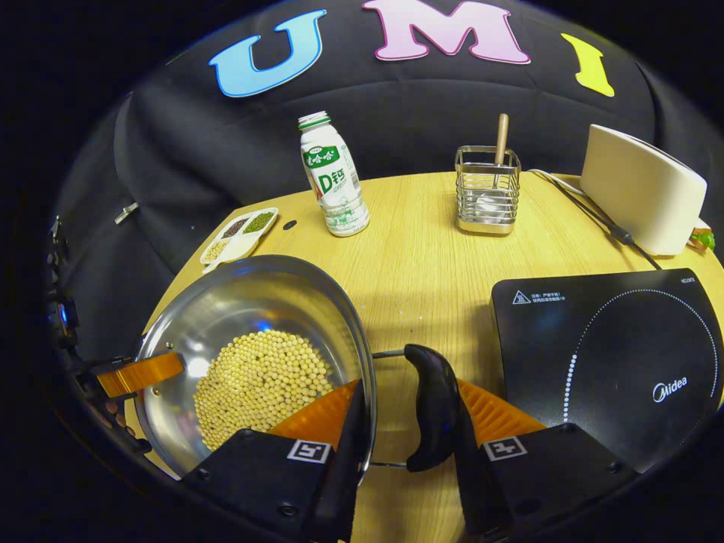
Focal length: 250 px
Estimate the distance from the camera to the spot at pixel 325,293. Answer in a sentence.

Its depth is about 18.0 cm.

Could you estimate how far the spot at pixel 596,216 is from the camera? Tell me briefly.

Looks like 22.4 cm.

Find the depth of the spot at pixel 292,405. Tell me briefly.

17.9 cm.

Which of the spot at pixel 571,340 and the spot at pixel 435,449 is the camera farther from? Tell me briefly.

Looks like the spot at pixel 571,340.

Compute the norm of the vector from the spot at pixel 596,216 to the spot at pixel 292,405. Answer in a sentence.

My estimate is 47.7 cm.

